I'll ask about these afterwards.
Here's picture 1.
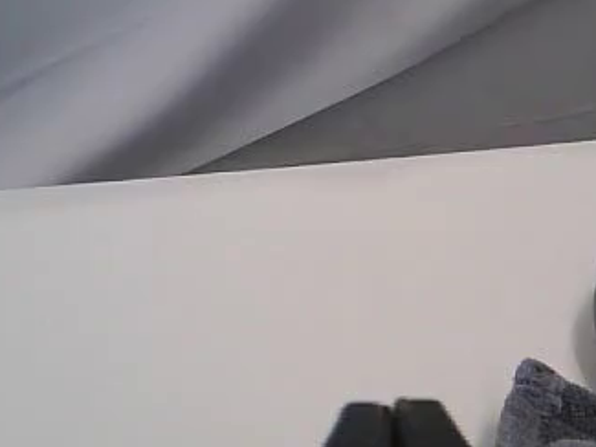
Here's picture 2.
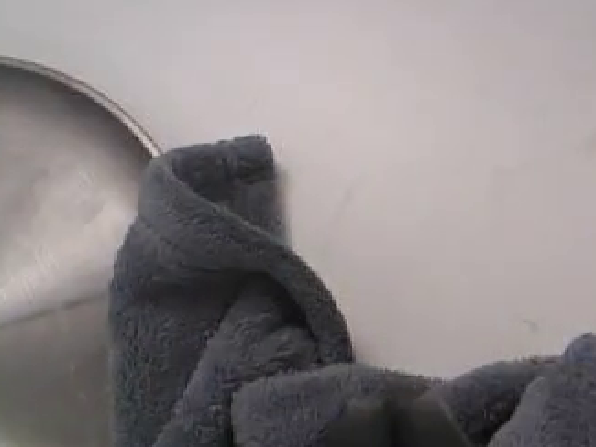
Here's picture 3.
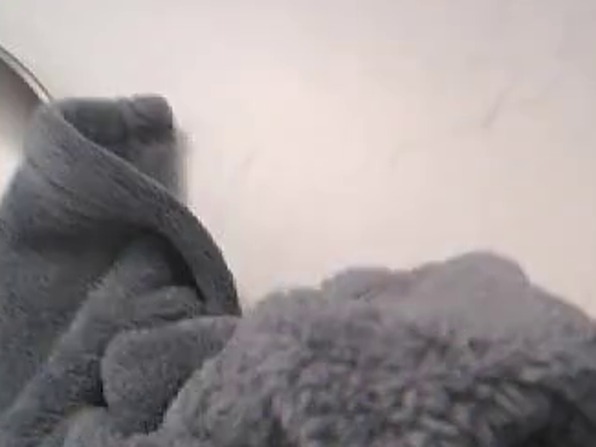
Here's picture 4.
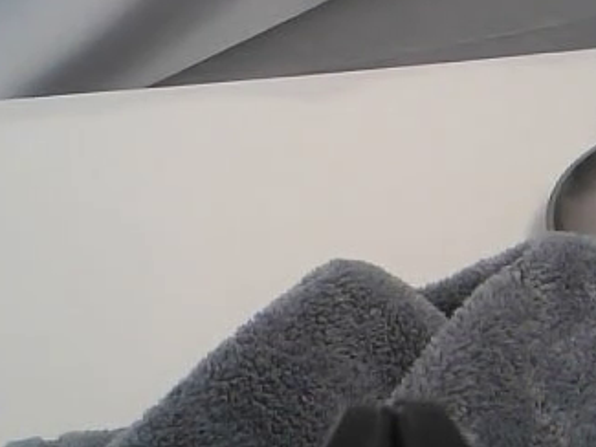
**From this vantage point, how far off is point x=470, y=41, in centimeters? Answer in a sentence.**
From the viewpoint of this photo, point x=470, y=41 is 102.3 cm away.

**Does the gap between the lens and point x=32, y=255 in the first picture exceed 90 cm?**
no

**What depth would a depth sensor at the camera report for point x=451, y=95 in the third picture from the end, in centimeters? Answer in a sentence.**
From where the picture was taken, point x=451, y=95 in the third picture from the end is about 35.2 cm away.

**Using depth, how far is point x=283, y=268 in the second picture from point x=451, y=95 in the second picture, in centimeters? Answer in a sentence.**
Point x=283, y=268 in the second picture and point x=451, y=95 in the second picture sit about 10.3 cm from each other.

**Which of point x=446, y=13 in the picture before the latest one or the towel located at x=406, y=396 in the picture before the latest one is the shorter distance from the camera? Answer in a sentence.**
Of point x=446, y=13 in the picture before the latest one and the towel located at x=406, y=396 in the picture before the latest one, the shallower in depth is the towel located at x=406, y=396 in the picture before the latest one.

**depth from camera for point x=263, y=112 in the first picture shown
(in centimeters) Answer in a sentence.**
Point x=263, y=112 in the first picture shown is at a depth of 103.5 cm.

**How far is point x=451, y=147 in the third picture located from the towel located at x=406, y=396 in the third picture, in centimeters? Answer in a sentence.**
The Euclidean distance from point x=451, y=147 in the third picture to the towel located at x=406, y=396 in the third picture measures 25.3 cm.

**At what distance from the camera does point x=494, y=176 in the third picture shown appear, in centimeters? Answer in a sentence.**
Seen from the camera, point x=494, y=176 in the third picture shown lies at a depth of 33.4 cm.

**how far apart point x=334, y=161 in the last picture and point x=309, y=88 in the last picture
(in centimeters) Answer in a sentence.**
As the crow flies, point x=334, y=161 in the last picture to point x=309, y=88 in the last picture is 12.3 cm.

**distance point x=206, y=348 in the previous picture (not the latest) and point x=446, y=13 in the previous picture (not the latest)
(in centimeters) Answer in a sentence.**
The real-world distance between point x=206, y=348 in the previous picture (not the latest) and point x=446, y=13 in the previous picture (not the latest) is approximately 17.8 cm.

